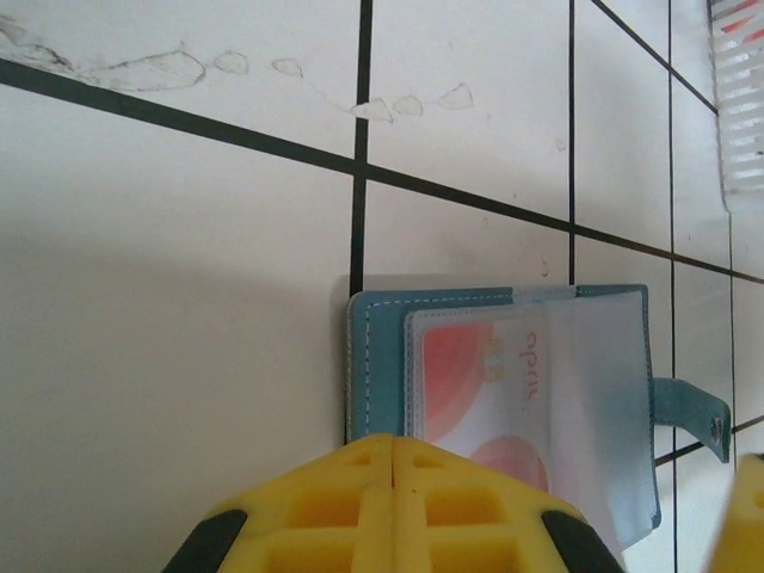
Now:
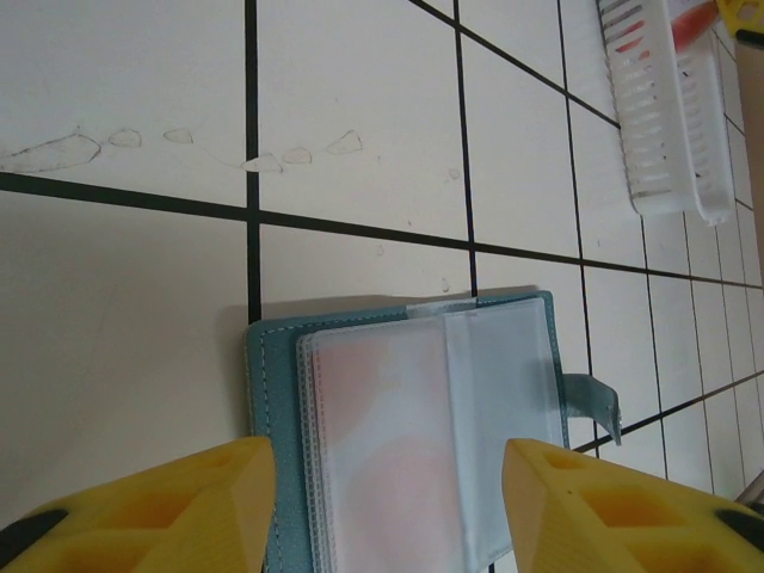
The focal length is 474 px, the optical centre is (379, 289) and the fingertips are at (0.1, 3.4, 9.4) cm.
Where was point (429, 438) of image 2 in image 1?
[528, 440]
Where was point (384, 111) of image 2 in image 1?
[497, 65]
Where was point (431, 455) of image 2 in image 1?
[530, 459]
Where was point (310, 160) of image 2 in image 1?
[421, 112]
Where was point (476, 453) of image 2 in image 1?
[571, 459]
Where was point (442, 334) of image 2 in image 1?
[545, 324]
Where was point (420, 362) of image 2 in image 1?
[525, 353]
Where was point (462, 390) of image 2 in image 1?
[561, 388]
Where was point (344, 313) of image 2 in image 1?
[449, 291]
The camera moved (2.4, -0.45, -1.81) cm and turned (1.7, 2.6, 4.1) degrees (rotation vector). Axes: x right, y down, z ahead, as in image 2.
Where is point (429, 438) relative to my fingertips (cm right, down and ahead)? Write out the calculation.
In image 1: (528, 440)
Lens distortion: small
With the camera's turn undone = (528, 440) rotated by (-1.7, -2.6, -4.1) degrees = (517, 443)
Parallax in x = 517 − 429 = 88 px
Pixels from centre = 517 − 379 = 138 px
Depth = (focal length × move right − pixels from centre × move ahead) / parallax = (474 × 2.4 − 138 × (-1.81)) / 88 = (1137.6 − (-249.78)) / 88 = 1387.38 / 88 = 15.8 cm
Right of the camera = (x − centre x) × depth / focal length = (429 − 379) × 15.8 / 474 = 1.7 cm
Down from the camera = (y − centre y) × depth / focal length = (438 − 289) × 15.8 / 474 = 5.0 cm
From the fingertips = (right, down, depth) − fingertips = (1.7, 5.0, 15.8) − (0.1, 3.4, 9.4) = (1.6, 1.6, 6.4) cm
If I closed now, would that point be between the fingertips? no
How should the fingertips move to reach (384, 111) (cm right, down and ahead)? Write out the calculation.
In image 1: (497, 65)
Lens distortion: small
With the camera's turn undone = (497, 65) rotated by (-1.7, -2.6, -4.1) degrees = (458, 77)
Parallax in x = 458 − 384 = 74 px
Pixels from centre = 458 − 379 = 79 px
Depth = (focal length × move right − pixels from centre × move ahead) / parallax = (474 × 2.4 − 79 × (-1.81)) / 74 = (1137.6 − (-142.99)) / 74 = 1280.59 / 74 = 17.3 cm
Right of the camera = (x − centre x) × depth / focal length = (384 − 379) × 17.3 / 474 = 0.2 cm
Down from the camera = (y − centre y) × depth / focal length = (111 − 289) × 17.3 / 474 = -6.5 cm
From the fingertips = (right, down, depth) − fingertips = (0.2, -6.5, 17.3) − (0.1, 3.4, 9.4) = (0.1, -9.9, 7.9) cm
If I closed now, would that point be between the fingertips? no
